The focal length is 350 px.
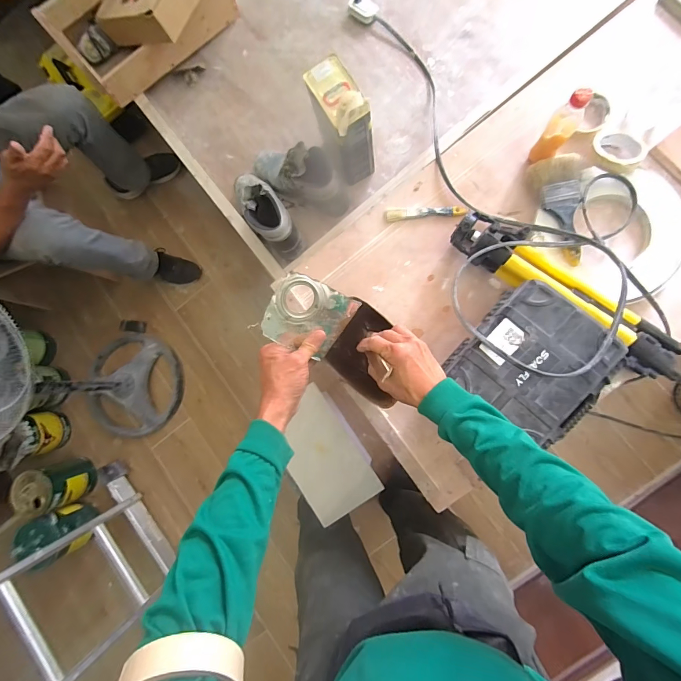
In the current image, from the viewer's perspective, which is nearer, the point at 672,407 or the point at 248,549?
the point at 248,549

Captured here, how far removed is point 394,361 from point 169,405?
123.1 cm

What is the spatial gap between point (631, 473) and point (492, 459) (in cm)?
113.8

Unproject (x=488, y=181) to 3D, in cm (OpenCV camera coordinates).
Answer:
(32.2, -34.5, 76.8)

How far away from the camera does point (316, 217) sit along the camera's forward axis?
1019 millimetres

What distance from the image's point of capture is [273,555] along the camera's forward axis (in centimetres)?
131.7

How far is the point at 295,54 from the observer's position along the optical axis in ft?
3.48

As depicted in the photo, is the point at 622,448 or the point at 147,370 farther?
the point at 147,370

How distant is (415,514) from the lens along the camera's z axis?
854 millimetres

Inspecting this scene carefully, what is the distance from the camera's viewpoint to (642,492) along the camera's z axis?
3.622 feet

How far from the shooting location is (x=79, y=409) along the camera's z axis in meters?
1.44

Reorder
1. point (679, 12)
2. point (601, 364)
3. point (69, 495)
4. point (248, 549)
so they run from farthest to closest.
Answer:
point (69, 495)
point (679, 12)
point (601, 364)
point (248, 549)

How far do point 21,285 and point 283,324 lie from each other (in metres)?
1.53

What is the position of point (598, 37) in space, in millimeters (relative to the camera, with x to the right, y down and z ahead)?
(565, -665, 772)

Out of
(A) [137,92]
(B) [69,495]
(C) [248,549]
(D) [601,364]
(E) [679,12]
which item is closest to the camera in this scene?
(C) [248,549]

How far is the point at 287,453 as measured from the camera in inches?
17.22

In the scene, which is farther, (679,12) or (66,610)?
(66,610)

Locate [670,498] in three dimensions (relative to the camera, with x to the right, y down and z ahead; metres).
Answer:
(0.955, 0.458, 1.020)

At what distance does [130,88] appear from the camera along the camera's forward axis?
40.96 inches

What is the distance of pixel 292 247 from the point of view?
0.93m

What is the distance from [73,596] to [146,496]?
0.48m

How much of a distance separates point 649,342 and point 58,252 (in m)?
1.35

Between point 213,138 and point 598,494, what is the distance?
3.973 ft
